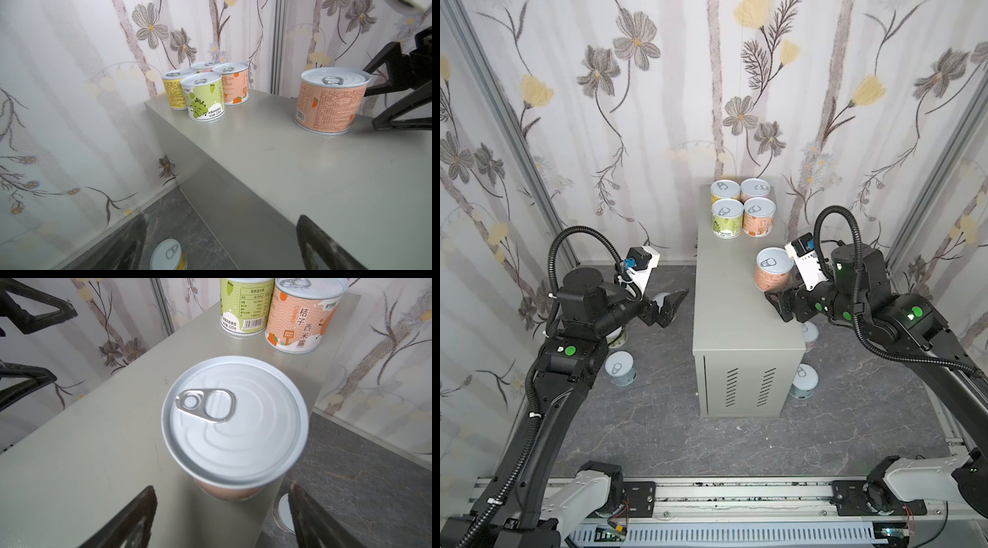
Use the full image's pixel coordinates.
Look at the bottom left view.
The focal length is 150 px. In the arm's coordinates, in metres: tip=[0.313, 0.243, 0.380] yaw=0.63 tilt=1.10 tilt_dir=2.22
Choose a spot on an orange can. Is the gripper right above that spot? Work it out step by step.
Orange can: pixel (233, 423)
Where the gripper would land: (220, 494)
Offset right in the image ≈ 0.009 m
Offset up in the image ≈ 0.029 m
Image right, in the arm's axes = (cos(yaw), sin(yaw)) = (cos(0.63), sin(0.63)) = (0.808, 0.589)
Image up, in the arm's axes = (-sin(yaw), cos(yaw)) = (-0.589, 0.808)
Move = offset right × image right + offset up × image up = 0.009 × (0.808, 0.589) + 0.029 × (-0.589, 0.808) = (-0.010, 0.029) m
Goal = tip + move = (0.313, 0.243) + (-0.010, 0.029) = (0.303, 0.272) m
Length of the move = √((-0.010)² + 0.029²) = 0.031 m
Lined up (within 0.02 m)? 0.031 ≥ 0.02, so no
